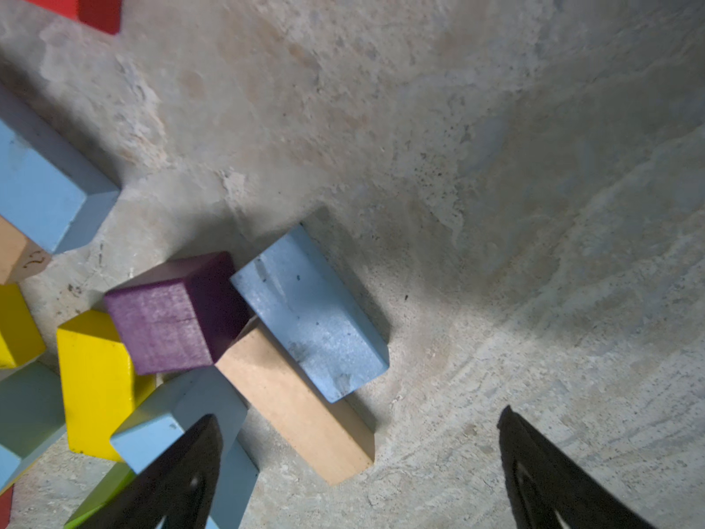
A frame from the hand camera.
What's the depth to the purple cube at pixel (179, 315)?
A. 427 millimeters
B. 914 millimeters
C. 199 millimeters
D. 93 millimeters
D

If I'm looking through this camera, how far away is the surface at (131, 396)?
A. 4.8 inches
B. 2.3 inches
A

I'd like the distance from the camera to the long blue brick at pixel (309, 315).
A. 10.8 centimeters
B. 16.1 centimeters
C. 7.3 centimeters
A

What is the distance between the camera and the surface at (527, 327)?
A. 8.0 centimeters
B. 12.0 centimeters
B

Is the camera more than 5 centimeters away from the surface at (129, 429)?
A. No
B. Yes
B

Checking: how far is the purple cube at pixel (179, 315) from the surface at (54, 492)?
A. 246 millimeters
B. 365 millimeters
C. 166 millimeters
C

